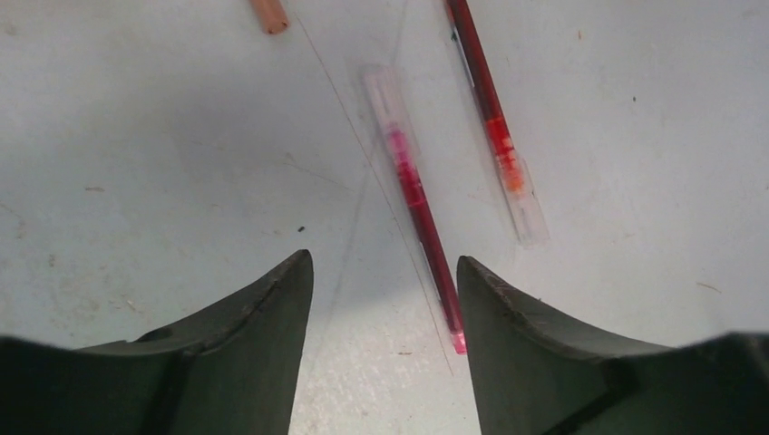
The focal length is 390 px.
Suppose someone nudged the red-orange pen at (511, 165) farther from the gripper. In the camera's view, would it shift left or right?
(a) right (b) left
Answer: a
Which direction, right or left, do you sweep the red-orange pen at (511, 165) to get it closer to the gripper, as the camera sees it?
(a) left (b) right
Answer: a
